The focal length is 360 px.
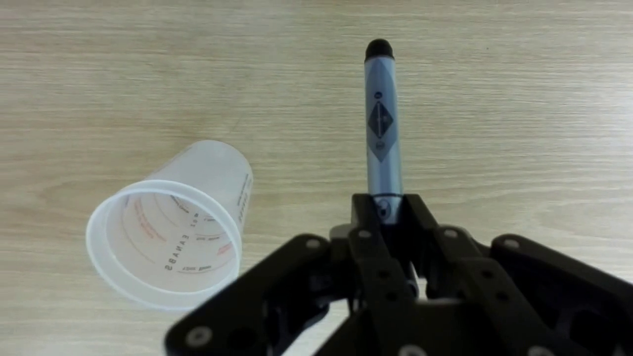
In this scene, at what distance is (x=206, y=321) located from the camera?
0.087 meters

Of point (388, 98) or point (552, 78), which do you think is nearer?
point (388, 98)

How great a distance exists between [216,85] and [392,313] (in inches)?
9.54

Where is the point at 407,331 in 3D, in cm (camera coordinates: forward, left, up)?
(7.5, -1.8, -3.1)

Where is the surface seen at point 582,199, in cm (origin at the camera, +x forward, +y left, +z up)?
(31.8, -23.0, -1.8)

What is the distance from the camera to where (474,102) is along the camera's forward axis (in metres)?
0.283

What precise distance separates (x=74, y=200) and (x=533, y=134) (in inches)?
15.68

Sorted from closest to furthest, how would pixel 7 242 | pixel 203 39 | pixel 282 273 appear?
pixel 282 273, pixel 203 39, pixel 7 242

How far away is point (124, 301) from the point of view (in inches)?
15.00

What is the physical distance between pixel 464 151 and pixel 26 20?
344 millimetres

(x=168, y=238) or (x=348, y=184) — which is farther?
(x=348, y=184)

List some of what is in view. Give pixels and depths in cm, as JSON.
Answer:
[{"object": "marker", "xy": [381, 113], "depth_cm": 16.6}]

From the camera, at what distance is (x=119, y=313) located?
38.9 cm

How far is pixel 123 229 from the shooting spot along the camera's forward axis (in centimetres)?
23.4

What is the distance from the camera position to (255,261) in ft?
1.161

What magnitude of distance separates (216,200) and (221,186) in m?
0.022

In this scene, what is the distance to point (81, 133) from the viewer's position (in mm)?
298

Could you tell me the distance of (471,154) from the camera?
0.989 ft
